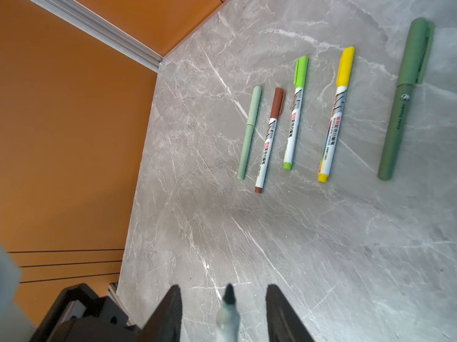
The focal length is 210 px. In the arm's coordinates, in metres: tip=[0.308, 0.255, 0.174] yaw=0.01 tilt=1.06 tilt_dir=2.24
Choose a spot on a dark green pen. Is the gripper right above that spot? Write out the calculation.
Dark green pen: at (418, 42)
Where the gripper would land: (347, 272)
Error right in the picture ≈ 0.090 m
Error up in the picture ≈ 0.185 m
Picture right, in the arm's axes = (cos(yaw), sin(yaw)) = (cos(0.01), sin(0.01)) = (1.000, 0.010)
Picture up, in the arm's axes = (-sin(yaw), cos(yaw)) = (-0.010, 1.000)
Move = error right × picture right + error up × picture up = 0.090 × (1.000, 0.010) + 0.185 × (-0.010, 1.000) = (0.088, 0.186) m
Target = tip + move = (0.308, 0.255) + (0.088, 0.186) = (0.396, 0.441) m
Distance to move = √(0.088² + 0.186²) = 0.206 m
Lined up (within 0.02 m)? 0.206 ≥ 0.02, so no
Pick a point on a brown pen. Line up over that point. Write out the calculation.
Brown pen: at (280, 93)
Where the gripper would land: (347, 272)
Error right in the picture ≈ -0.049 m
Error up in the picture ≈ 0.213 m
Picture right, in the arm's axes = (cos(yaw), sin(yaw)) = (cos(0.01), sin(0.01)) = (1.000, 0.010)
Picture up, in the arm's axes = (-sin(yaw), cos(yaw)) = (-0.010, 1.000)
Move = error right × picture right + error up × picture up = -0.049 × (1.000, 0.010) + 0.213 × (-0.010, 1.000) = (-0.051, 0.213) m
Target = tip + move = (0.308, 0.255) + (-0.051, 0.213) = (0.257, 0.468) m
Distance to move = √((-0.051)² + 0.213²) = 0.219 m
Lined up before the move (within 0.02 m)? 0.219 ≥ 0.02, so no
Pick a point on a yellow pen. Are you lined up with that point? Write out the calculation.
Yellow pen: at (345, 66)
Where the gripper would land: (347, 272)
Error right in the picture ≈ 0.032 m
Error up in the picture ≈ 0.201 m
Picture right, in the arm's axes = (cos(yaw), sin(yaw)) = (cos(0.01), sin(0.01)) = (1.000, 0.010)
Picture up, in the arm's axes = (-sin(yaw), cos(yaw)) = (-0.010, 1.000)
Move = error right × picture right + error up × picture up = 0.032 × (1.000, 0.010) + 0.201 × (-0.010, 1.000) = (0.030, 0.201) m
Target = tip + move = (0.308, 0.255) + (0.030, 0.201) = (0.338, 0.456) m
Distance to move = √(0.030² + 0.201²) = 0.203 m
Lined up (within 0.02 m)? 0.203 ≥ 0.02, so no
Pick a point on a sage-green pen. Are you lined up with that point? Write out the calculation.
Sage-green pen: at (251, 121)
Where the gripper would land: (347, 272)
Error right in the picture ≈ -0.102 m
Error up in the picture ≈ 0.196 m
Picture right, in the arm's axes = (cos(yaw), sin(yaw)) = (cos(0.01), sin(0.01)) = (1.000, 0.010)
Picture up, in the arm's axes = (-sin(yaw), cos(yaw)) = (-0.010, 1.000)
Move = error right × picture right + error up × picture up = -0.102 × (1.000, 0.010) + 0.196 × (-0.010, 1.000) = (-0.104, 0.195) m
Target = tip + move = (0.308, 0.255) + (-0.104, 0.195) = (0.204, 0.450) m
Distance to move = √((-0.104)² + 0.195²) = 0.221 m
Lined up (within 0.02 m)? 0.221 ≥ 0.02, so no
